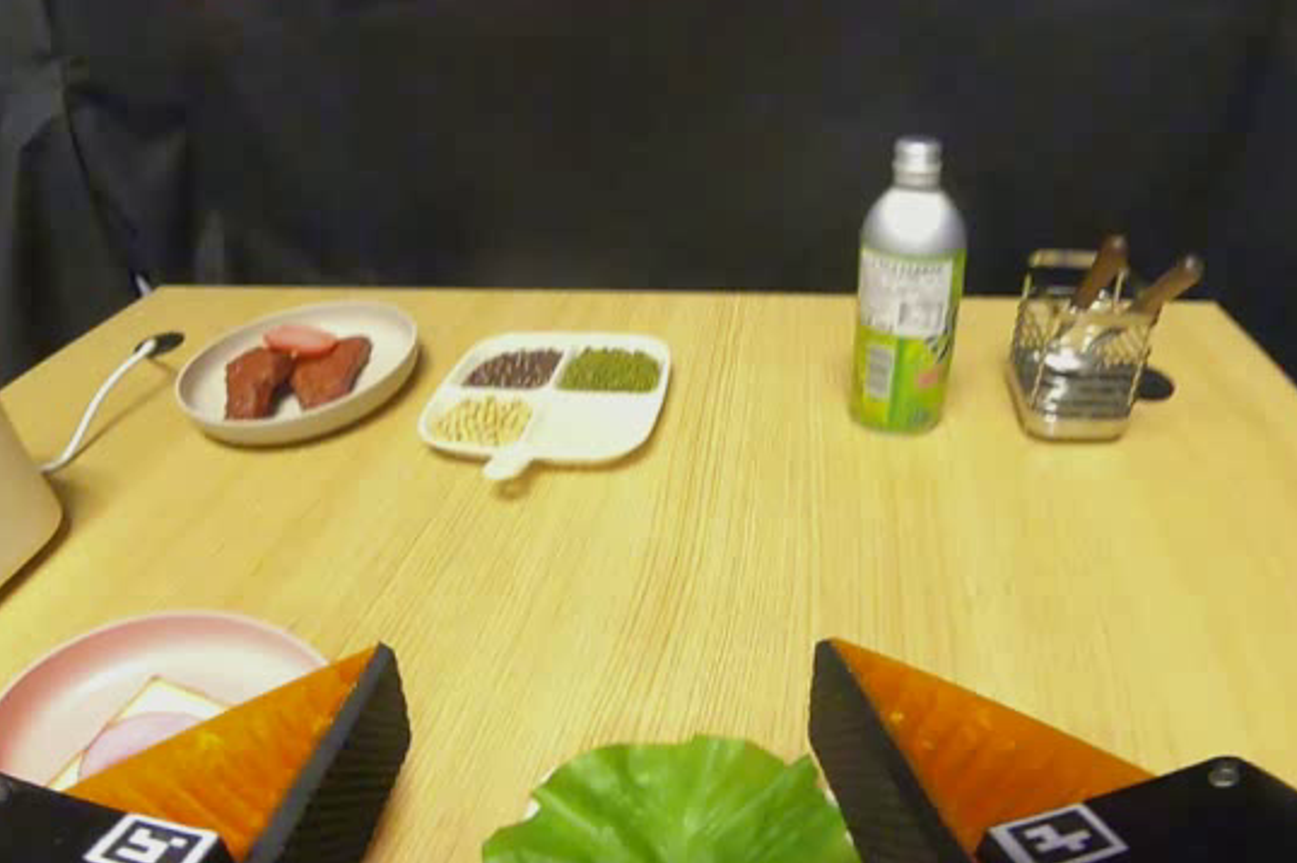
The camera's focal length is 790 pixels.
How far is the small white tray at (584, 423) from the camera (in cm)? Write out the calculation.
Real size ≈ 15.9 cm
Opposite edges: (425, 406), (661, 406)
Apparent size = 661 − 425 = 236 px
Depth = focal length × real size / apparent size = 790 × 15.9 / 236 = 53.2 cm
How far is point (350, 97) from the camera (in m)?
0.854
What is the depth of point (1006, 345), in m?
0.529
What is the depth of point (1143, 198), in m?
0.630
